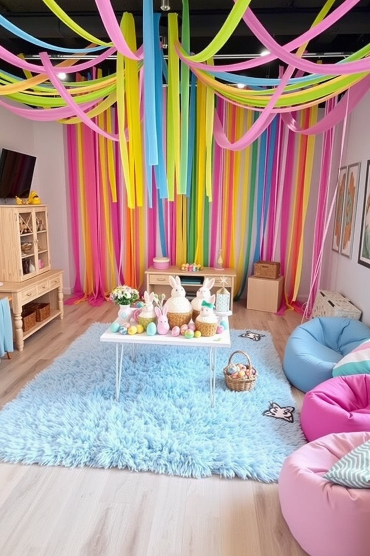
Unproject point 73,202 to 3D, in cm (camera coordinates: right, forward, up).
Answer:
(-158, 529, 106)

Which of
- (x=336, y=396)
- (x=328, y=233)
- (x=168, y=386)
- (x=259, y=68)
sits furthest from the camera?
(x=328, y=233)

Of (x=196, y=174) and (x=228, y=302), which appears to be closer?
(x=228, y=302)

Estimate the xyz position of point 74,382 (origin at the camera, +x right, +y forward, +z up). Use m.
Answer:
(-0.87, 2.95, -0.82)

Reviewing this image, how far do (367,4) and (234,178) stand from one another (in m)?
2.41

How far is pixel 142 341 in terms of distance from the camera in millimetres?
2682

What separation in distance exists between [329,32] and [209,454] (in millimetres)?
3178

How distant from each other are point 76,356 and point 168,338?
1.21 m

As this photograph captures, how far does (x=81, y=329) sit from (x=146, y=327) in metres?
1.70

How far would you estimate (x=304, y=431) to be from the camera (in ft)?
7.66

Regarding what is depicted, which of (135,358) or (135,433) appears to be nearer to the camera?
(135,433)

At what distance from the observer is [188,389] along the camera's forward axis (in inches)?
112

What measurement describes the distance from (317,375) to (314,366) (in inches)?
2.6

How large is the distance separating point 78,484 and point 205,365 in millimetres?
1519

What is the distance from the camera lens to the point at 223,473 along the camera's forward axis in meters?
2.03

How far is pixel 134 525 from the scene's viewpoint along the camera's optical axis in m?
1.73

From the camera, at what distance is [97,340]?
3.83 metres

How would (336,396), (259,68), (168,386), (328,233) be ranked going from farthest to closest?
(328,233) → (259,68) → (168,386) → (336,396)

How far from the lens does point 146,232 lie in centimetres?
531

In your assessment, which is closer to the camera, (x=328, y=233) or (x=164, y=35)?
(x=164, y=35)

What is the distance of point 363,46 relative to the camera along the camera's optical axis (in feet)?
11.1

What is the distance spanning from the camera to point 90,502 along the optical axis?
1.86 metres

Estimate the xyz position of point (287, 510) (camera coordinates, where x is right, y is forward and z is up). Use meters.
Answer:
(0.47, 1.71, -1.06)
